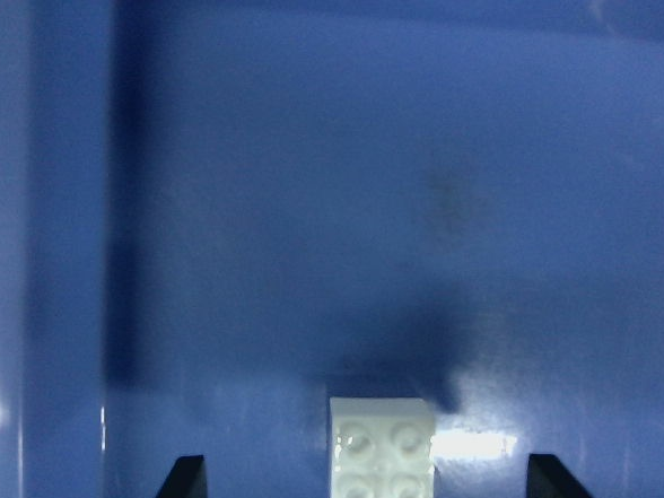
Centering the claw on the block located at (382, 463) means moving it 4mm right and 1mm down.
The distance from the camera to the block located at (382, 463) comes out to 160mm.
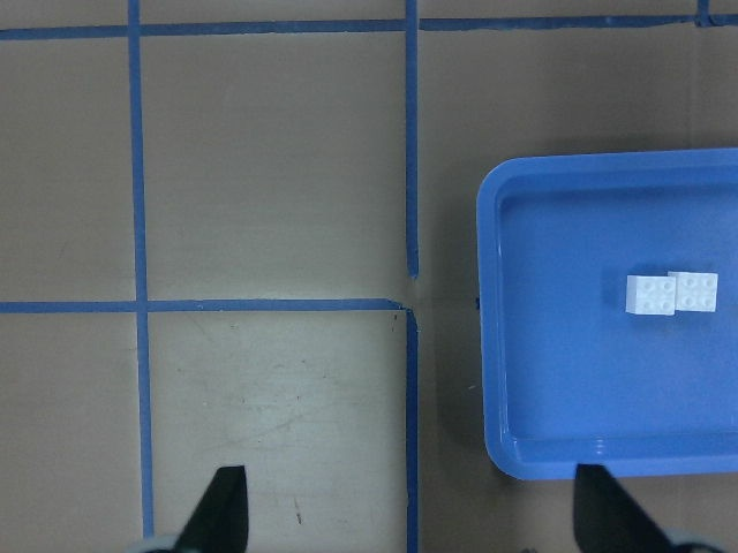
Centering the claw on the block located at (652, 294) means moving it 218mm right and 12mm up.
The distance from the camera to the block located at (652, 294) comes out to 444mm.
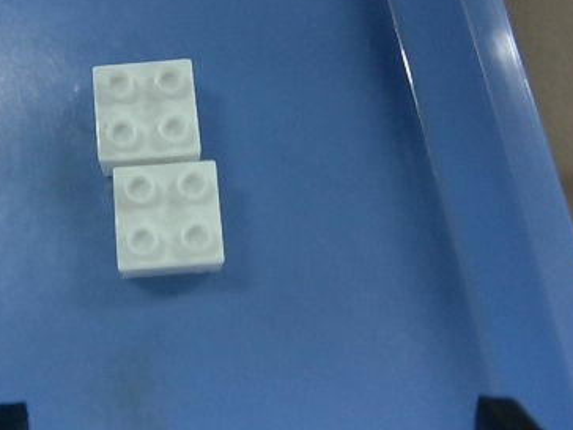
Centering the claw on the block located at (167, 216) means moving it 20mm left and 31mm up.
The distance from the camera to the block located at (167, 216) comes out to 222mm.
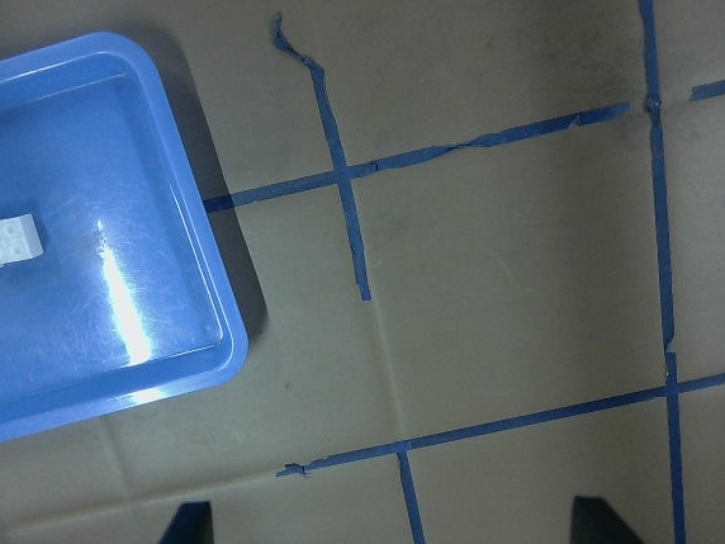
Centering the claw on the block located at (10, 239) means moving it 262mm left and 71mm up.
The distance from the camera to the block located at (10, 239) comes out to 438mm.
